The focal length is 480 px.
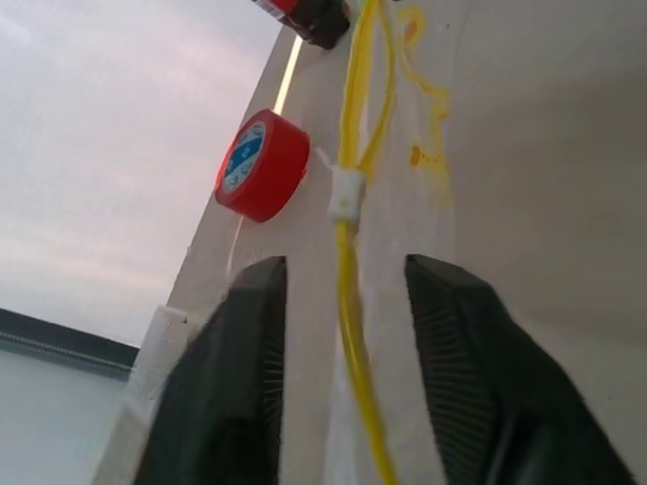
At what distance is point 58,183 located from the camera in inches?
28.56

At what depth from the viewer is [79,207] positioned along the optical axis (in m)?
0.745

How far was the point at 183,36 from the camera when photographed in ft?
2.568

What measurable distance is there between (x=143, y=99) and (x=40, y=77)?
15.3 centimetres

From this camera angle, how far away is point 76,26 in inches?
27.57

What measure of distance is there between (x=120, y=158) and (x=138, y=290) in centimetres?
22.7

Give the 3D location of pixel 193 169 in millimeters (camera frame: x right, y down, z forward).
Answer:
(-229, -129, 821)

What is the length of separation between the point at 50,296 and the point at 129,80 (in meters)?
0.376

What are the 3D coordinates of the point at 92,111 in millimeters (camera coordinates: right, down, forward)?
(-370, -210, 732)

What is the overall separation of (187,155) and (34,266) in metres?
0.307

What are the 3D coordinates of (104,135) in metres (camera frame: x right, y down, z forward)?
(-0.356, -0.174, 0.746)

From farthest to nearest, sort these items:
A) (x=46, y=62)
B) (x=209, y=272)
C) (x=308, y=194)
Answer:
1. (x=46, y=62)
2. (x=209, y=272)
3. (x=308, y=194)

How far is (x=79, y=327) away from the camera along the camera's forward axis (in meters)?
0.771

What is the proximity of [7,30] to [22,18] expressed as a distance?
28 mm

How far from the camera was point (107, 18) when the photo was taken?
71.9 centimetres

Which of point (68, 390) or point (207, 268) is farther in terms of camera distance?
point (68, 390)

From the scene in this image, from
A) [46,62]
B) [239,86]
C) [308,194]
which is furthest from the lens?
[239,86]

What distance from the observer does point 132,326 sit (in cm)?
80.8

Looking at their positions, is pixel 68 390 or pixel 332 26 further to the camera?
pixel 68 390

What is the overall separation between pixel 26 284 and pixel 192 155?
1.115 feet

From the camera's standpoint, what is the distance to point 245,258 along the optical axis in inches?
18.67

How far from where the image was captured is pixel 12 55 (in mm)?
668

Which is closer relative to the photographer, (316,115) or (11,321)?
(316,115)
